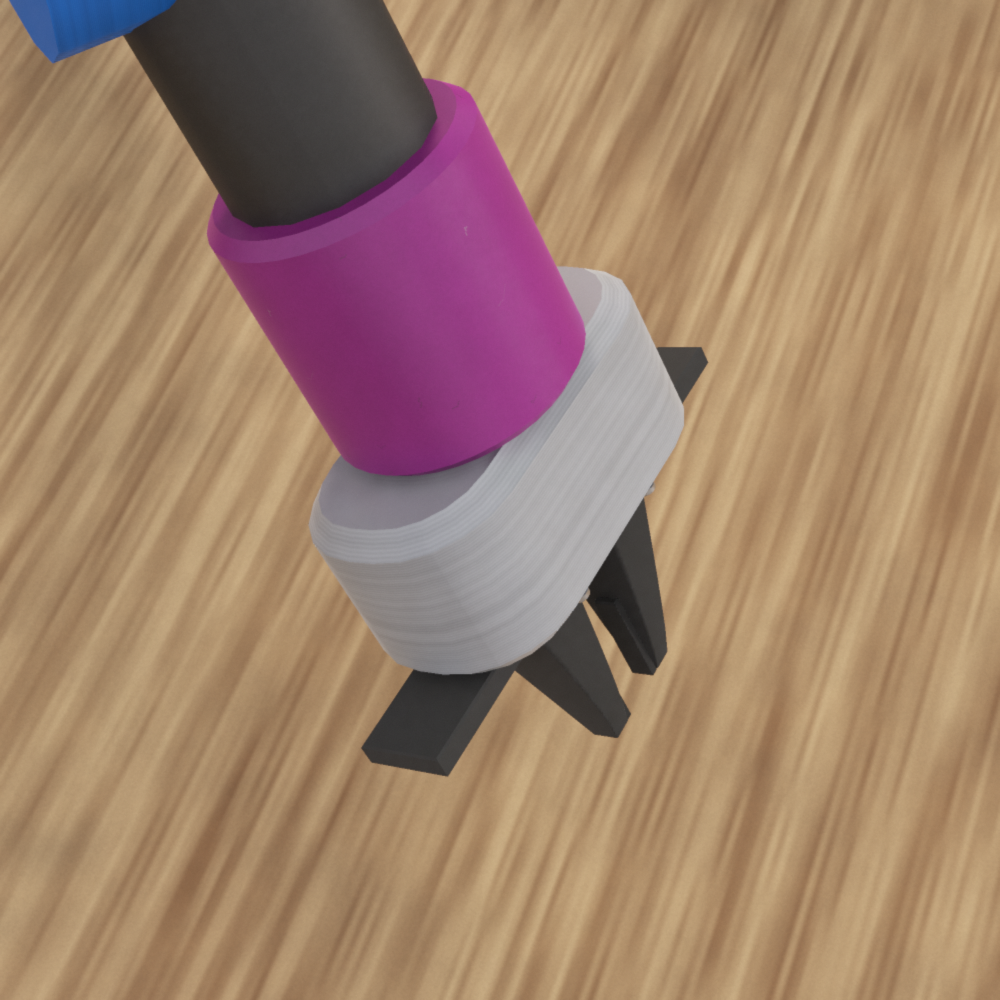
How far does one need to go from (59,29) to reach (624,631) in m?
0.21

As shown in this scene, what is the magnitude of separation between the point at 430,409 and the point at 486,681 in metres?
0.07

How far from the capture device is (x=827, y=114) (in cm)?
65.7

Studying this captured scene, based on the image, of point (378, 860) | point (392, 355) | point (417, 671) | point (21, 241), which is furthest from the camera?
point (21, 241)

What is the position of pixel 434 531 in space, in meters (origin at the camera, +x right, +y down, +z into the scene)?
(-0.013, 0.006, 0.370)

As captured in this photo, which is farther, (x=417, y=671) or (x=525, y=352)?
(x=417, y=671)

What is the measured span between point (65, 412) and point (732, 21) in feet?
0.94

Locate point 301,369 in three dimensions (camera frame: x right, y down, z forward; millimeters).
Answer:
(-40, -27, 372)

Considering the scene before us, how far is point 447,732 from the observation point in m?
0.39

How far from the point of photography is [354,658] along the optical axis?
553 millimetres

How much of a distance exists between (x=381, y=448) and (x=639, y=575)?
0.303 ft

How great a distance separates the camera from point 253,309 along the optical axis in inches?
14.50

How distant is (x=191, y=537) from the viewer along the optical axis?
573 millimetres

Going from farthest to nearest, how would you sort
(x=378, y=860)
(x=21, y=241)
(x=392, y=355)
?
1. (x=21, y=241)
2. (x=378, y=860)
3. (x=392, y=355)

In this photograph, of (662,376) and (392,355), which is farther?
(662,376)

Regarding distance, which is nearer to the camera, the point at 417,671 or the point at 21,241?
the point at 417,671

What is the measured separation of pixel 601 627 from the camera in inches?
21.99

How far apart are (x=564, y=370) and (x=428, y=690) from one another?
78mm

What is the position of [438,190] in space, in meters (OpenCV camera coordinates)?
(-0.012, -0.059, 0.346)

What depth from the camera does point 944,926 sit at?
0.51 m

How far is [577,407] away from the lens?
0.39m

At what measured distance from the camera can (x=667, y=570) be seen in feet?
1.86

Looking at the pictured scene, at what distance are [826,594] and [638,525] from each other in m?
0.14
